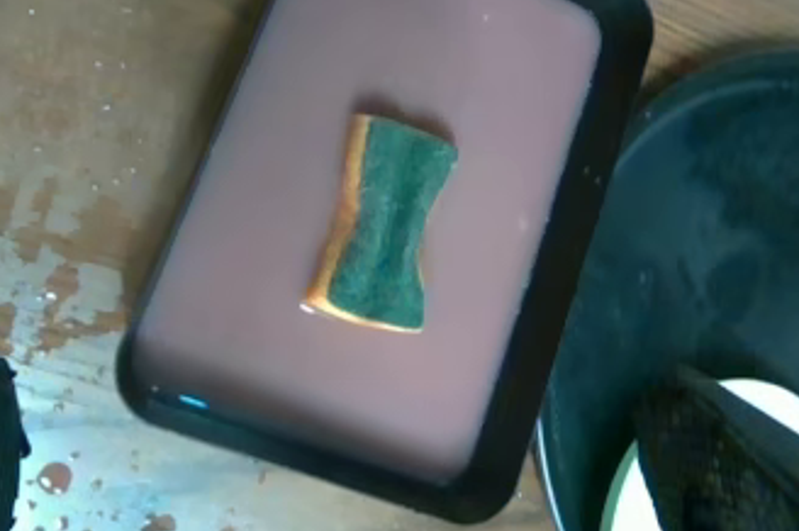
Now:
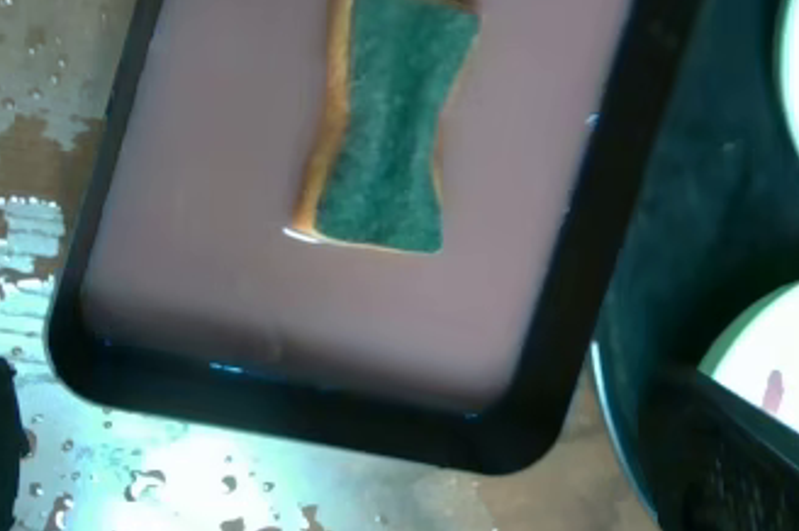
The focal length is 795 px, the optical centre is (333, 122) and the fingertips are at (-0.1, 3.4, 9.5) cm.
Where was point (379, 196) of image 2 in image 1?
[377, 280]
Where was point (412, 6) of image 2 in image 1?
[410, 136]
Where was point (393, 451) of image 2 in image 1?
[378, 499]
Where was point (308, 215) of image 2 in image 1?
[322, 289]
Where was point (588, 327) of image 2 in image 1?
[535, 406]
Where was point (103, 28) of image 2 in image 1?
[175, 135]
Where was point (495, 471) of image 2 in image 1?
[462, 521]
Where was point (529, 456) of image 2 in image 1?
[489, 511]
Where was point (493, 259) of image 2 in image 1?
[461, 343]
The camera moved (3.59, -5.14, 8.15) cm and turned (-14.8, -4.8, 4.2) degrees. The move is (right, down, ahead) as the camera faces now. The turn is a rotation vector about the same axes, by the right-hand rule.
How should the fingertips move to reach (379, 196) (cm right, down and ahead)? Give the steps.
Same point in image 1: (377, 280)
Lens distortion: small
With the camera's turn undone = (377, 280) rotated by (14.8, 4.8, -4.2) degrees = (447, 67)
Disparity in y = 67 − 196 = -129 px
Pixels from centre = 67 − 122 = -55 px
Depth = (focal length × move down − pixels from centre × move ahead) / disparity = (795 × (-5.14) − (-55) × 8.15) / (-129) = (-4086.3 − (-448.25)) / (-129) = -3638.05 / (-129) = 28.2 cm
Right of the camera = (x − centre x) × depth / focal length = (379 − 333) × 28.2 / 795 = 1.6 cm
Down from the camera = (y − centre y) × depth / focal length = (196 − 122) × 28.2 / 795 = 2.6 cm
Offset = (right, down, depth) − fingertips = (1.6, 2.6, 28.2) − (-0.1, 3.4, 9.5) = (1.7, -0.8, 18.7) cm
Would the fingertips close on that exact spot? no
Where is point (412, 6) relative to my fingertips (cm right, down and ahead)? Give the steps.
Same point in image 1: (410, 136)
Lens distortion: small
With the camera's turn undone = (410, 136) rotated by (14.8, 4.8, -4.2) degrees = (475, -83)
Disparity in y = -83 − 6 = -89 px
Pixels from centre = -83 − 122 = -205 px
Depth = (focal length × move down − pixels from centre × move ahead) / disparity = (795 × (-5.14) − (-205) × 8.15) / (-89) = (-4086.3 − (-1670.75)) / (-89) = -2415.55 / (-89) = 27.1 cm
Right of the camera = (x − centre x) × depth / focal length = (412 − 333) × 27.1 / 795 = 2.7 cm
Down from the camera = (y − centre y) × depth / focal length = (6 − 122) × 27.1 / 795 = -4.0 cm
Offset = (right, down, depth) − fingertips = (2.7, -4.0, 27.1) − (-0.1, 3.4, 9.5) = (2.8, -7.4, 17.6) cm
Would the fingertips close on that exact spot? no
